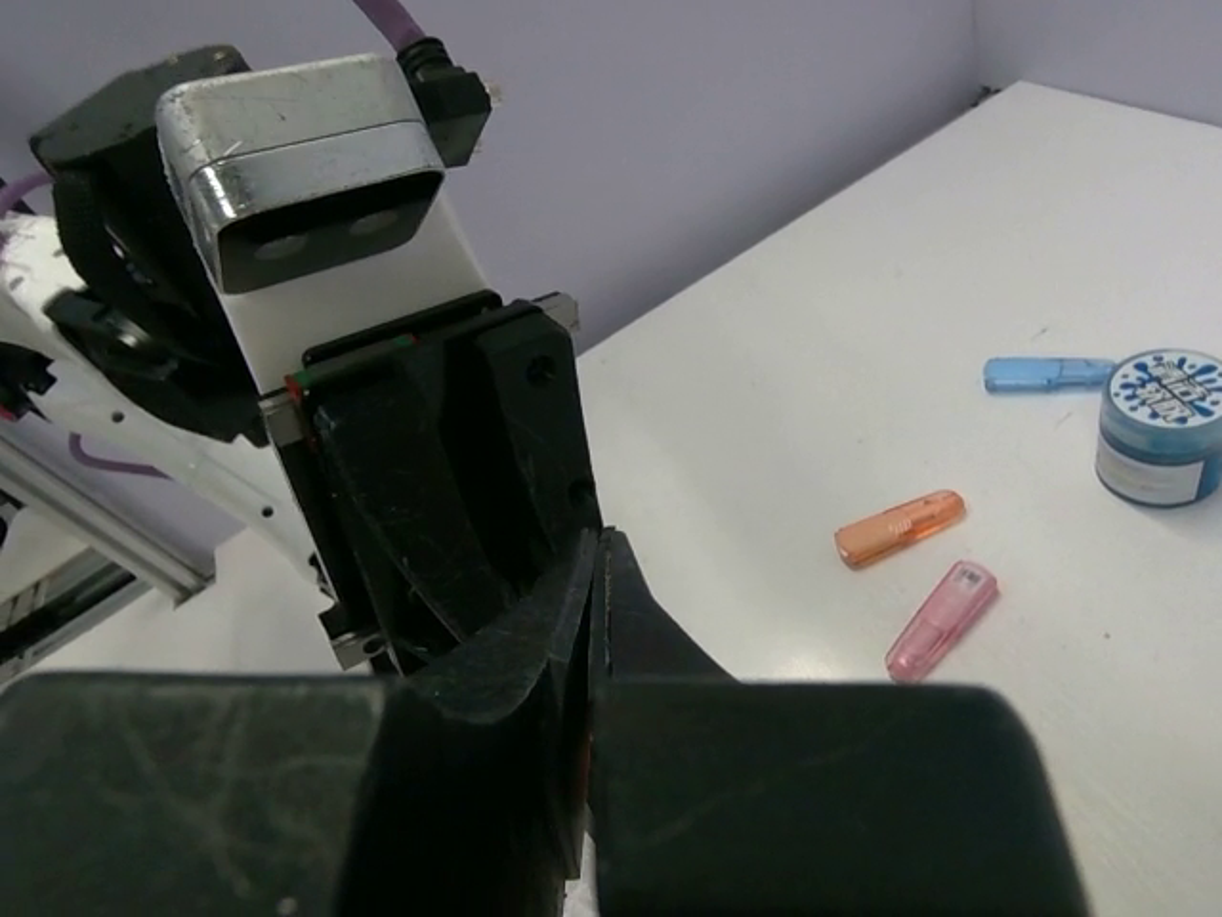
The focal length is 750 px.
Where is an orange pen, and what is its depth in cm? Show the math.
Position in the image: (863, 543)
Endpoints: (839, 553), (962, 500)
Size in pixels = sqrt((962 - 839)^2 + (553 - 500)^2) = 134 px
Physical size: about 8.6 cm
Distance = focal length * physical size / size in pixels = 750 * 8.6 / 134 = 48.1 cm
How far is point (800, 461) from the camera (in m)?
0.563
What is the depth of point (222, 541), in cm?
76.9
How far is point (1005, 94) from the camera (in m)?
0.776
